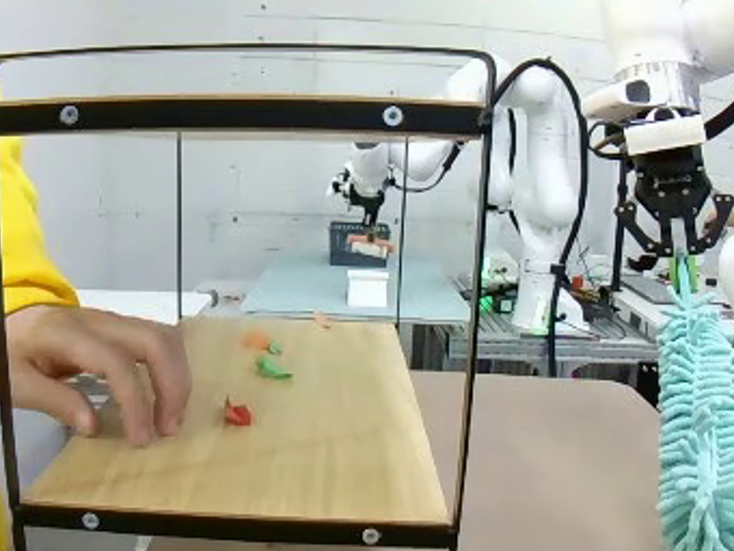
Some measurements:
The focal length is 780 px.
Q: Does the surface at (624, 413) appear deeper in the image than the surface at (361, 290)?
A: No.
Q: From the camera, how far is the surface at (232, 18)? Measure in m. Reply in plain English.
A: Close to 3.52 meters.
Q: I want to know how far the surface at (454, 385) is from the camera. Measure in m. Reply in plain English.
A: 1.08 meters or so.
Q: What is the true 3D distance from the surface at (631, 500) to the surface at (232, 18)? Measure in m. Reply in plain English.
A: approx 3.25 meters
